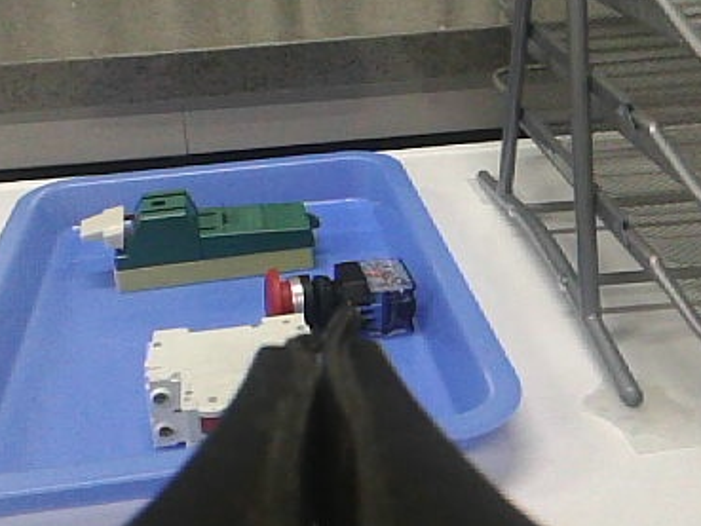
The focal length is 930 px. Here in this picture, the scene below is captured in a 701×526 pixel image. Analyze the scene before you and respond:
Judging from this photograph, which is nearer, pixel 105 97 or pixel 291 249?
pixel 291 249

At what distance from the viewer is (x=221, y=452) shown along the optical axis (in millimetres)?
92

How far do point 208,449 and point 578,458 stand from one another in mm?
342

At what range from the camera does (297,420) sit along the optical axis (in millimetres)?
98

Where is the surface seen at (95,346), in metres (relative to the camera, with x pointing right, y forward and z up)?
(-0.137, 0.501, -0.045)

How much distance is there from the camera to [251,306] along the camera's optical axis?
0.531 m

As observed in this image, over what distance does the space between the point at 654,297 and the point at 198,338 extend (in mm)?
254

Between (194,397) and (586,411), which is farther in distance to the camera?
(586,411)

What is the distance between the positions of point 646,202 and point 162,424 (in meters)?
0.351

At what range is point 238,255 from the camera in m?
0.553

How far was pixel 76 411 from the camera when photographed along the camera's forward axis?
451 millimetres

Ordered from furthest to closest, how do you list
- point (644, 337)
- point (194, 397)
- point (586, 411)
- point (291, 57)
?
1. point (291, 57)
2. point (644, 337)
3. point (586, 411)
4. point (194, 397)

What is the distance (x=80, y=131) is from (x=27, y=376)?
0.291 meters

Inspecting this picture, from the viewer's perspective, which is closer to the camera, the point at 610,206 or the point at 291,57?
the point at 610,206

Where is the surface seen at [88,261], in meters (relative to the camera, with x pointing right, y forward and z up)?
(-0.166, 0.588, 0.001)

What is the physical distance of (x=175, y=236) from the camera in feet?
1.773

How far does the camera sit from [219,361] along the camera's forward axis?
41.8 centimetres

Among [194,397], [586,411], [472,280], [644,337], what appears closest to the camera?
[194,397]

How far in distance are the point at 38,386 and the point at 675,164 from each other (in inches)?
12.46

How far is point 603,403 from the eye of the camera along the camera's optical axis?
17.46 inches

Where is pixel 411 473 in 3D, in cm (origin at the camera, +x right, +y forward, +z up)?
(0.5, 8.6, -1.9)

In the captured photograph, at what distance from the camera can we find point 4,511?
1.258 ft

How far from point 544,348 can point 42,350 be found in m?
0.263
